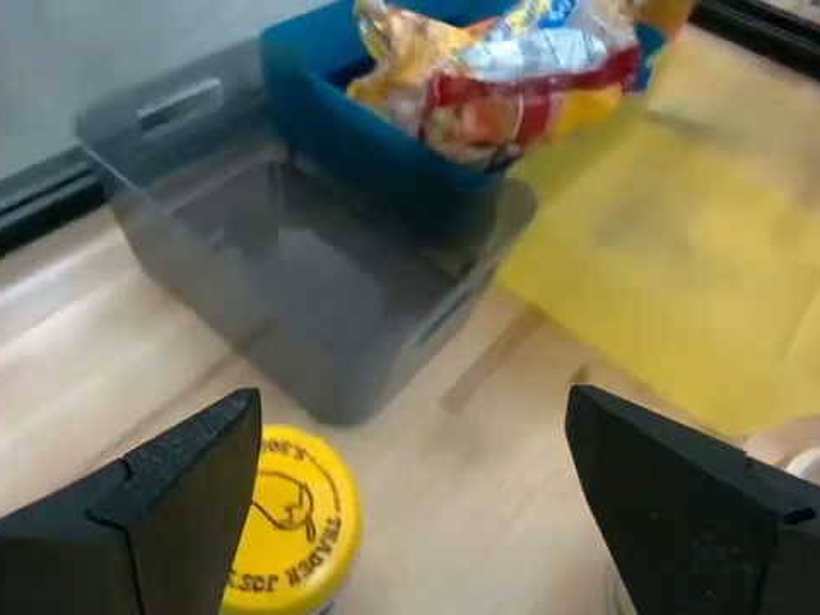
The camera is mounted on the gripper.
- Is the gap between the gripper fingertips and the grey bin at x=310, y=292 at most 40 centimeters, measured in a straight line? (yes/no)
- Yes.
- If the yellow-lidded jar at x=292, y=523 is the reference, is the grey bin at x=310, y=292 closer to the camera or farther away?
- Farther.
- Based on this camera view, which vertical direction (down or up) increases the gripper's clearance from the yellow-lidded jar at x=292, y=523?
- Up.
